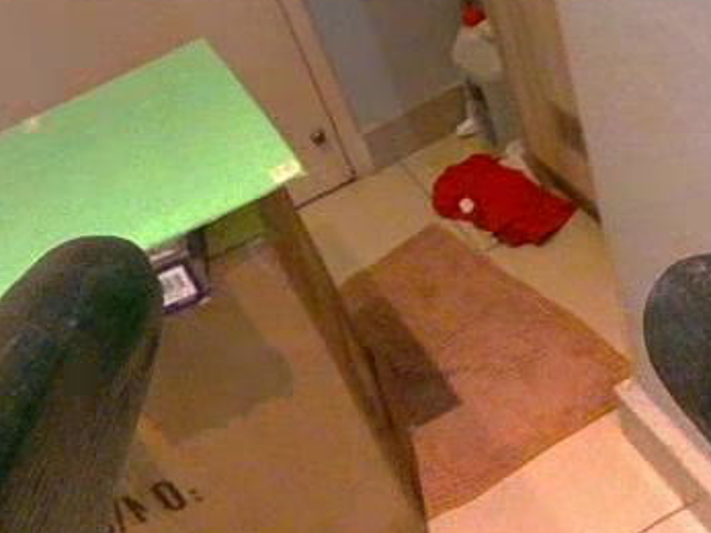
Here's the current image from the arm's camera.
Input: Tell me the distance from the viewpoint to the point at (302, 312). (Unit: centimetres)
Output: 78 cm, roughly.
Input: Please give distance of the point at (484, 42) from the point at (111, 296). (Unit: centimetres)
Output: The distance is about 131 cm.
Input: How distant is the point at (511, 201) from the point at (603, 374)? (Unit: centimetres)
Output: ~35 cm
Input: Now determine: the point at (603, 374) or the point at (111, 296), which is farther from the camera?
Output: My answer is the point at (603, 374).
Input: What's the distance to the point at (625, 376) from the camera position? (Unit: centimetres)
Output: The depth is 104 cm.
